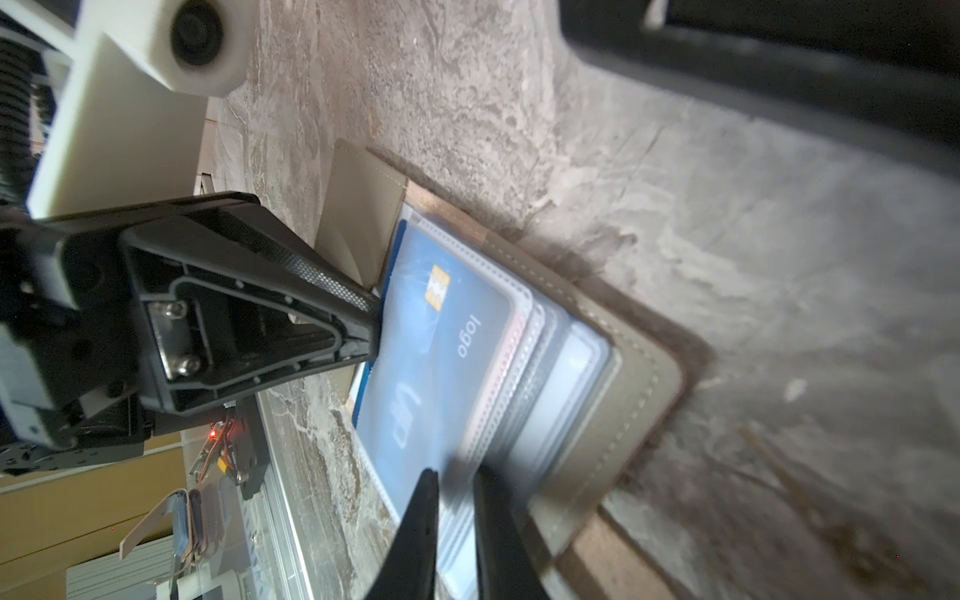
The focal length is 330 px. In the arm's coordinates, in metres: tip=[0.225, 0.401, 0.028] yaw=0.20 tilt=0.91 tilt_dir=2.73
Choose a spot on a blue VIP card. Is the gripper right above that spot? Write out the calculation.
Blue VIP card: at (455, 303)
Where the gripper would land: (460, 482)
Offset right in the image ≈ 0.000 m
Offset up in the image ≈ 0.048 m
Image right, in the arm's axes = (cos(yaw), sin(yaw)) = (cos(0.20), sin(0.20)) = (0.980, 0.199)
Image up, in the arm's axes = (-sin(yaw), cos(yaw)) = (-0.199, 0.980)
Move = offset right * image right + offset up * image up = 0.000 * (0.980, 0.199) + 0.048 * (-0.199, 0.980) = (-0.010, 0.047) m
Target = tip + move = (0.225, 0.401) + (-0.010, 0.047) = (0.215, 0.448) m
Distance to move = sqrt((-0.010)^2 + 0.047^2) = 0.048 m
Lined up (within 0.02 m)? 0.048 >= 0.02, so no
